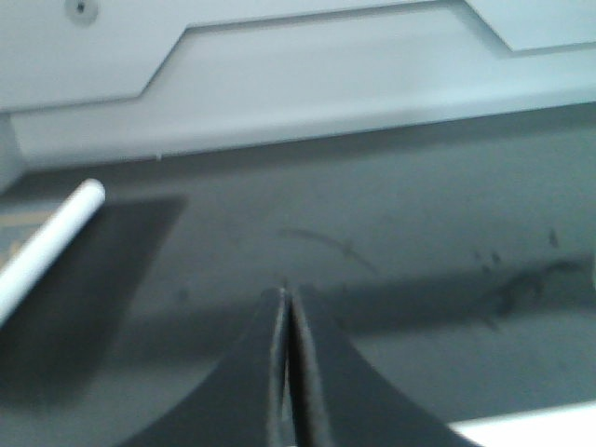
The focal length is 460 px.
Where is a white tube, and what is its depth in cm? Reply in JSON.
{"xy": [25, 267], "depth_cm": 49.2}
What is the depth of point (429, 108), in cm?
97.3
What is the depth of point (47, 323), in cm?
44.9
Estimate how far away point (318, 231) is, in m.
0.571
